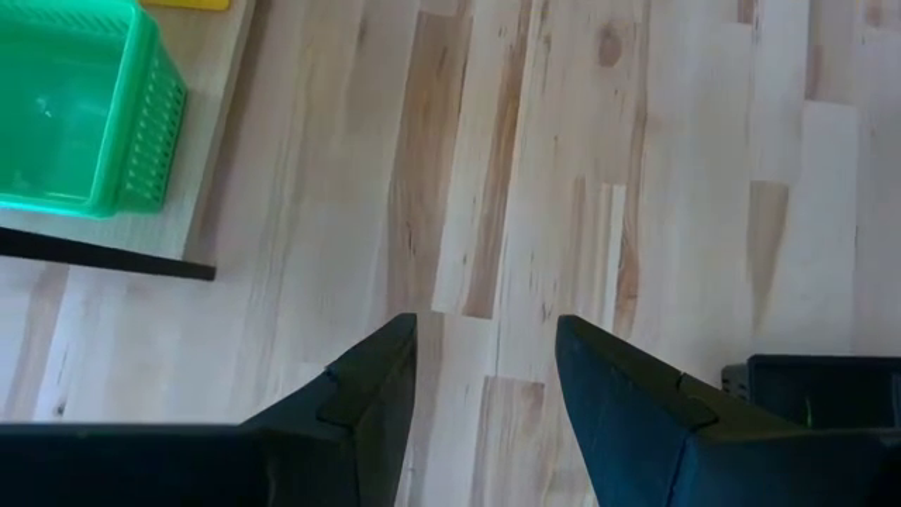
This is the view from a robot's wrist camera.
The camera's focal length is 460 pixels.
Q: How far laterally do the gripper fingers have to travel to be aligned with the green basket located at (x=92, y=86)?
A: left by 24.7 centimeters
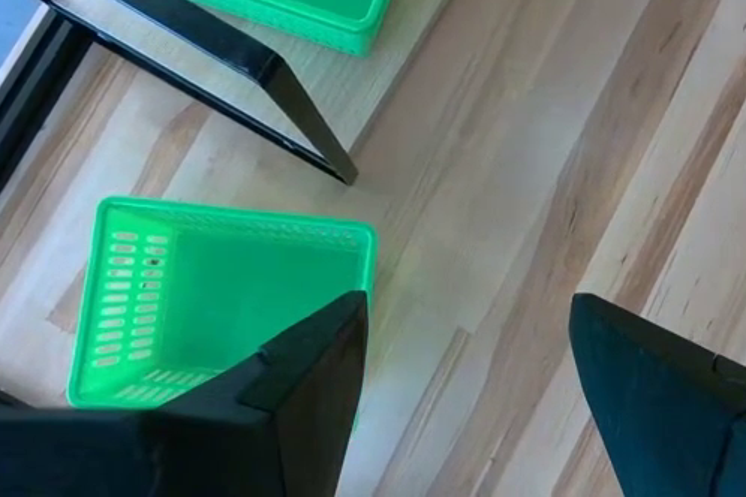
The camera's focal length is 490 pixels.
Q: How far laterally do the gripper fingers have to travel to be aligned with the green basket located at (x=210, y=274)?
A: left by 15.5 centimeters
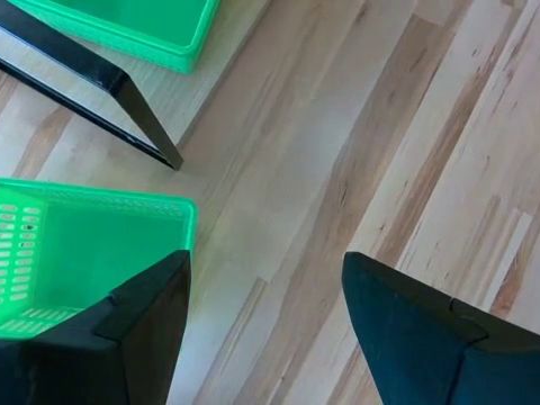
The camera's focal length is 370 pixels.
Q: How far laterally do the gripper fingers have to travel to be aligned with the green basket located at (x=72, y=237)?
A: left by 15.5 centimeters
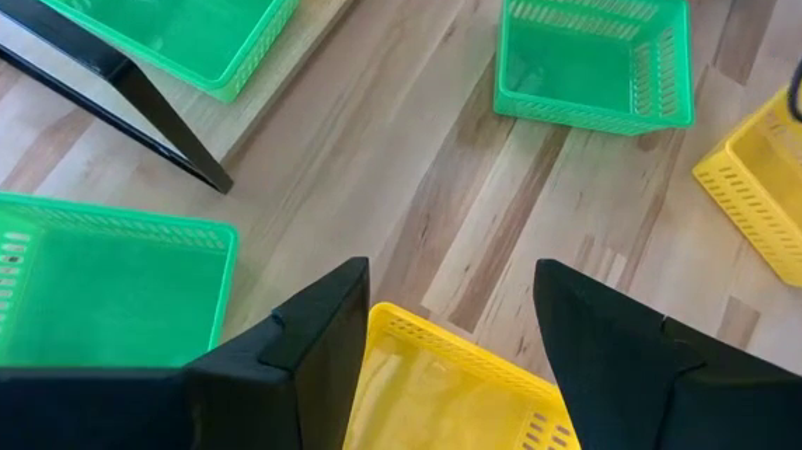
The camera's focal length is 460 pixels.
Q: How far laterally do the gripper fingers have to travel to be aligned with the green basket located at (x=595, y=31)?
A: right by 14.1 centimeters
